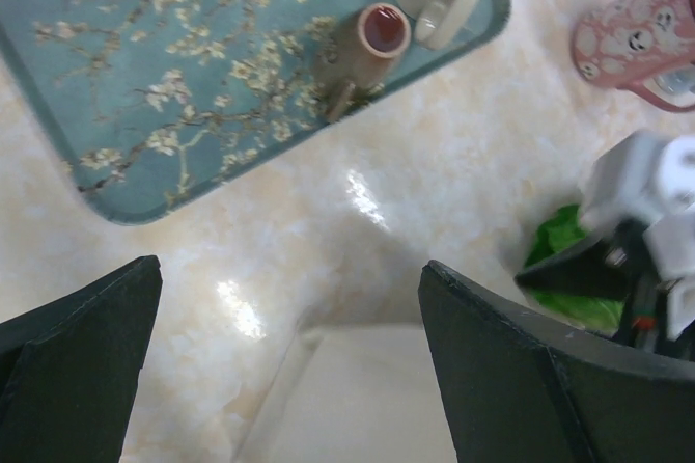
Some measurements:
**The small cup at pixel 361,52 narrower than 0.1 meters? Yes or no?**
Yes

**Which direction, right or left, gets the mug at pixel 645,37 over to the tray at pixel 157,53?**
Left

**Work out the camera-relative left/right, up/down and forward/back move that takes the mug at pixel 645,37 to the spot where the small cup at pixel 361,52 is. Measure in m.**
0.268 meters left, 0.037 meters down, 0.063 meters back

